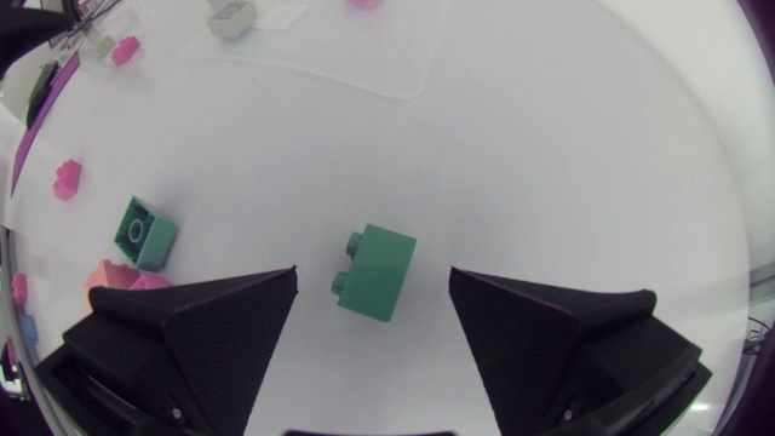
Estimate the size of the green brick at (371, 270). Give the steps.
True size ≈ 3.1 cm
Opposite edges: (358, 311), (386, 230)
Size in the image = sqrt((386 - 358)^2 + (311 - 230)^2) = 86 px
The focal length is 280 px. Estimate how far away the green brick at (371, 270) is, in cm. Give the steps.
Distance = focal length * true size / size in the image = 280 * 3.1 / 86 = 10.1 cm
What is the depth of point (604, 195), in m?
0.14
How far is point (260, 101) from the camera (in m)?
0.16
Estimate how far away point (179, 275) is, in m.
0.12
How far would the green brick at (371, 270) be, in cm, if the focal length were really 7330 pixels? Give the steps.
Distance = focal length * true size / size in the image = 7330 * 3.1 / 86 = 264.2 cm
